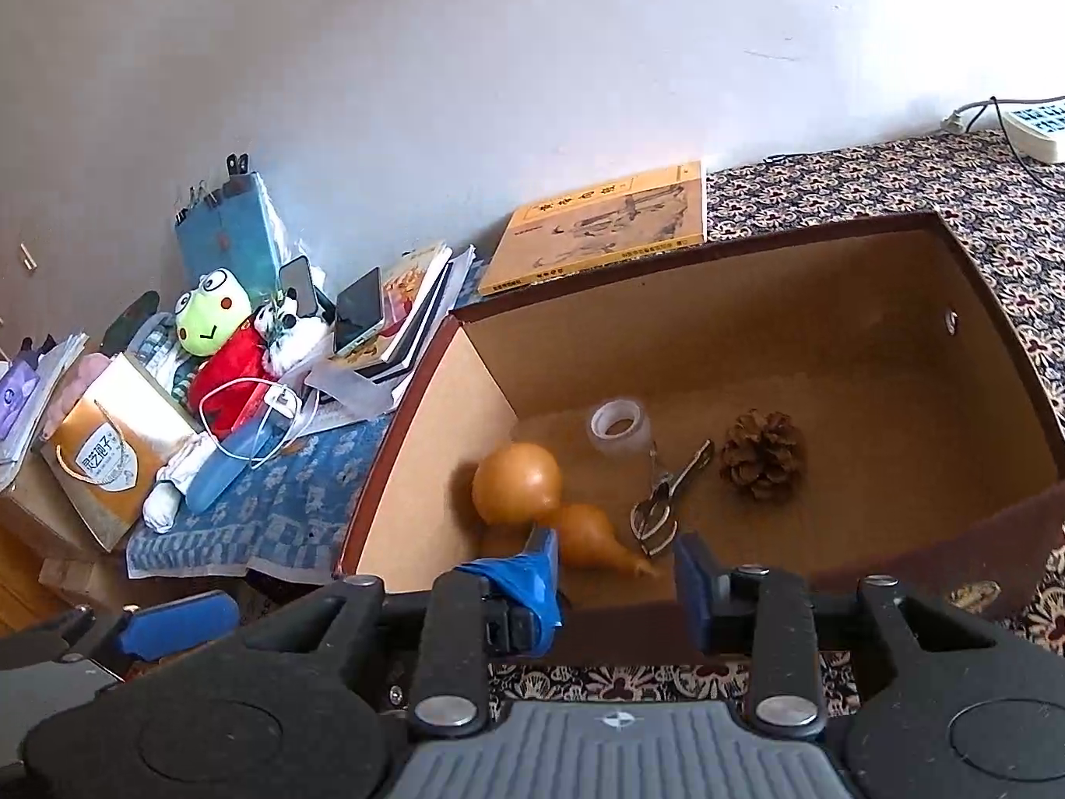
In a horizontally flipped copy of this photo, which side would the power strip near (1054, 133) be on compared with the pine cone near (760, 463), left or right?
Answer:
left
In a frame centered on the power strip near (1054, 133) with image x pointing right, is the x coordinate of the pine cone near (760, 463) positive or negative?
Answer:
negative
